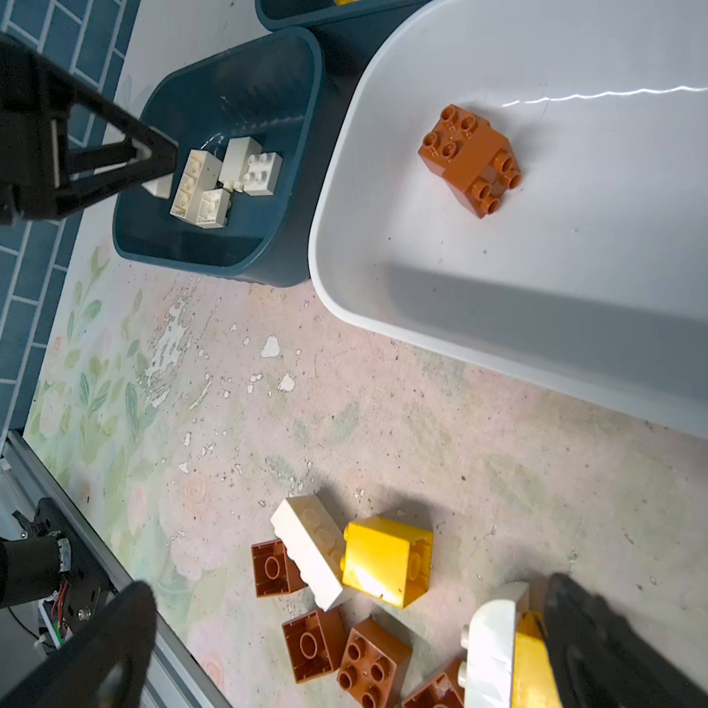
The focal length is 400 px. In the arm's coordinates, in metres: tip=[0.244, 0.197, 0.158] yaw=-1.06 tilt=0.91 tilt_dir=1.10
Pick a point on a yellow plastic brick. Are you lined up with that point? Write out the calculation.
Yellow plastic brick: pixel (386, 564)
Spot straight below the gripper: (501, 531)
Offset right in the picture ≈ -0.052 m
Offset up in the picture ≈ -0.015 m
Picture right, in the arm's axes = (cos(yaw), sin(yaw)) = (cos(-1.06), sin(-1.06)) = (0.489, -0.872)
Picture up, in the arm's axes = (-sin(yaw), cos(yaw)) = (0.872, 0.489)
Move = offset right × picture right + offset up × picture up = -0.052 × (0.489, -0.872) + (-0.015) × (0.872, 0.489) = (-0.039, 0.038) m
Goal = tip + move = (0.244, 0.197) + (-0.039, 0.038) = (0.205, 0.235) m
Length of the move = √((-0.039)² + 0.038²) = 0.054 m
Lined up (within 0.02 m)? 0.054 ≥ 0.02, so no
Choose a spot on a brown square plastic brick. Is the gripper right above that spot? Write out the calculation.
Brown square plastic brick: pixel (315, 632)
Spot straight below the gripper: (501, 531)
Offset right in the picture ≈ -0.110 m
Offset up in the picture ≈ -0.059 m
Picture right, in the arm's axes = (cos(yaw), sin(yaw)) = (cos(-1.06), sin(-1.06)) = (0.489, -0.872)
Picture up, in the arm's axes = (-sin(yaw), cos(yaw)) = (0.872, 0.489)
Move = offset right × picture right + offset up × picture up = -0.110 × (0.489, -0.872) + (-0.059) × (0.872, 0.489) = (-0.105, 0.067) m
Goal = tip + move = (0.244, 0.197) + (-0.105, 0.067) = (0.139, 0.264) m
Length of the move = √((-0.105)² + 0.067²) = 0.125 m
Lined up (within 0.02 m)? 0.125 ≥ 0.02, so no
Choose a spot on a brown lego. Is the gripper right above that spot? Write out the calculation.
Brown lego: pixel (464, 151)
Spot straight below the gripper: (501, 531)
Offset right in the picture ≈ 0.011 m, after correcting for the viewing angle (in raw pixels, the point is left of the landing spot)
Offset up in the picture ≈ 0.187 m
Picture right, in the arm's axes = (cos(yaw), sin(yaw)) = (cos(-1.06), sin(-1.06)) = (0.489, -0.872)
Picture up, in the arm's axes = (-sin(yaw), cos(yaw)) = (0.872, 0.489)
Move = offset right × picture right + offset up × picture up = 0.011 × (0.489, -0.872) + 0.187 × (0.872, 0.489) = (0.168, 0.082) m
Goal = tip + move = (0.244, 0.197) + (0.168, 0.082) = (0.412, 0.279) m
Length of the move = √(0.168² + 0.082²) = 0.187 m
Lined up (within 0.02 m)? 0.187 ≥ 0.02, so no
